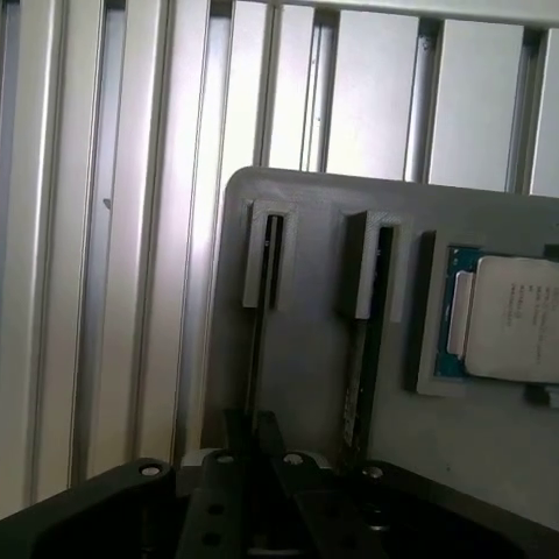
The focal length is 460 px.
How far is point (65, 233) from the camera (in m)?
0.174
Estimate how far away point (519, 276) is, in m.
0.154
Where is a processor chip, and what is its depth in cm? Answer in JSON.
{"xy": [516, 316], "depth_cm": 15.5}
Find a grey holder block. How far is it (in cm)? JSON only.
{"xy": [308, 384], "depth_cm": 17.0}
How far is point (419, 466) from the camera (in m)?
0.171
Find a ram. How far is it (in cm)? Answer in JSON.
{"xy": [260, 313], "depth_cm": 16.5}
